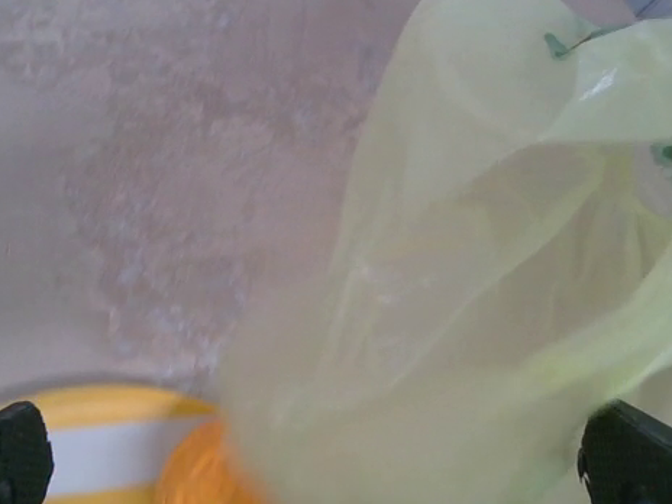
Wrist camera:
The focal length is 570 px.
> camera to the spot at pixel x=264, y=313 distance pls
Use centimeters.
Looks like 32.4 cm.
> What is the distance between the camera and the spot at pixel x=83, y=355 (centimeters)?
About 27.8 cm.
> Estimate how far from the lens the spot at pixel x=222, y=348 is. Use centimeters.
About 30.7 cm from the camera.
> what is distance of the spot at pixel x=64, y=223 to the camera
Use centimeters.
That's 30.1 cm.
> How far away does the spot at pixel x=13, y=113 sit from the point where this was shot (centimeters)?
It's about 31.5 cm away.
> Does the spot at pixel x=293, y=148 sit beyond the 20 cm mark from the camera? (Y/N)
Y
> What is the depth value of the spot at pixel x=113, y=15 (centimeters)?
That's 36.9 cm.
